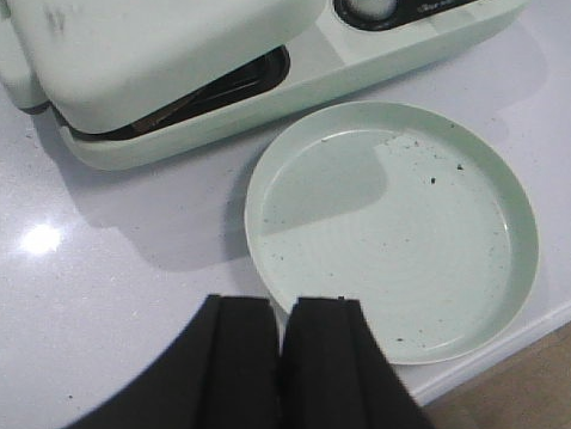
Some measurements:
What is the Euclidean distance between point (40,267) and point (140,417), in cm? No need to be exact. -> 31 cm
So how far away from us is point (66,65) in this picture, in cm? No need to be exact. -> 30 cm
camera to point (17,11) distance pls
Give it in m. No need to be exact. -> 0.33 m
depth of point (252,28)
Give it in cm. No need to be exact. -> 31 cm
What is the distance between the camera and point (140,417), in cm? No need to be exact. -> 8 cm
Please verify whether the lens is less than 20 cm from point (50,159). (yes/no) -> no
